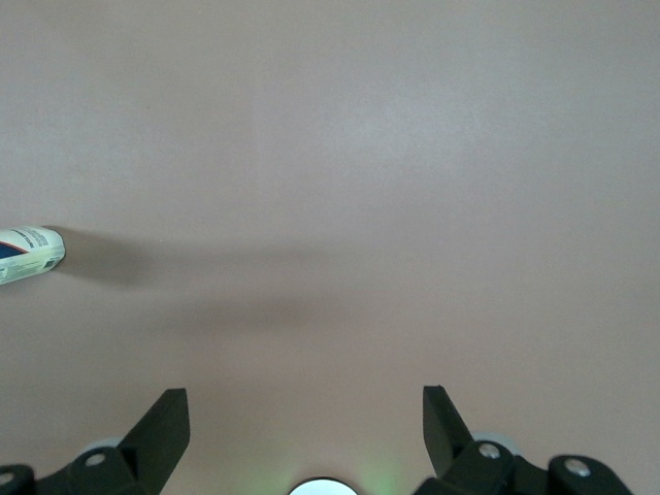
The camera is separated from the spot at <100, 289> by 25.2 inches.
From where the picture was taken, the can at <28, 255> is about 21.8 inches away.
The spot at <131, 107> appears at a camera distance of 23.3 inches.
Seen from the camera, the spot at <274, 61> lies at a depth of 22.7 inches.
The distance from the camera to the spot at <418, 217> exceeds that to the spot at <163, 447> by 19.0 inches.
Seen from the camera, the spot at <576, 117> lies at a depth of 22.7 inches.
